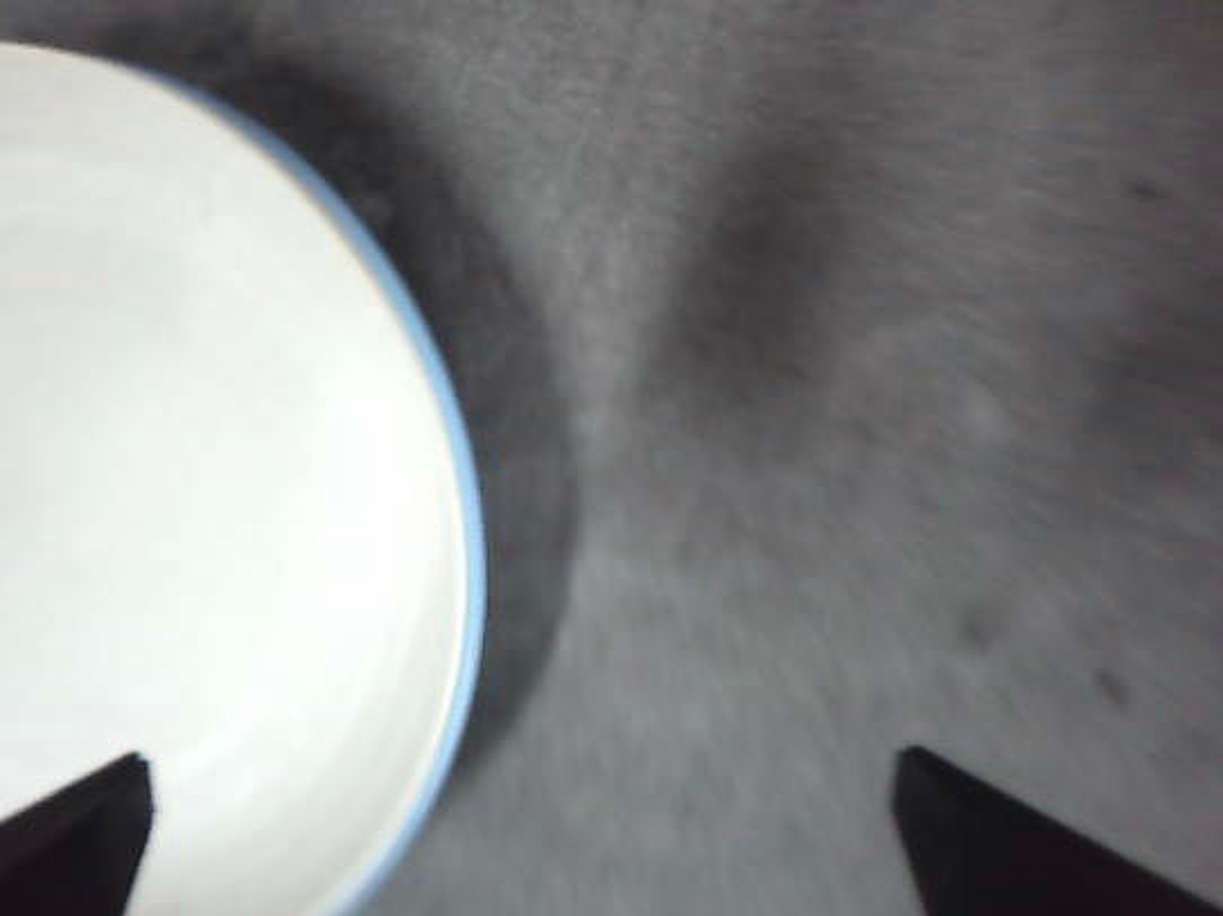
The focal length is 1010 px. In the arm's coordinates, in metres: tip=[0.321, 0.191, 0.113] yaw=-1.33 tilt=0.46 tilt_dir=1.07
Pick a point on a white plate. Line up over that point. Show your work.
White plate: pixel (75, 495)
Going straight down, the gripper lands at: (670, 664)
Gap right in the image ≈ -0.129 m
Gap up in the image ≈ 0.031 m
Image right, in the arm's axes = (cos(yaw), sin(yaw)) = (cos(-1.33), sin(-1.33)) = (0.238, -0.971)
Image up, in the arm's axes = (-sin(yaw), cos(yaw)) = (0.971, 0.238)
Move = gap right * image right + gap up * image up = -0.129 * (0.238, -0.971) + 0.031 * (0.971, 0.238) = (-0.001, 0.133) m
Target = tip + move = (0.321, 0.191) + (-0.001, 0.133) = (0.320, 0.324) m
Distance to move = sqrt((-0.001)^2 + 0.133^2) = 0.133 m
Lined up already (within 0.02 m)? 0.133 >= 0.02, so no
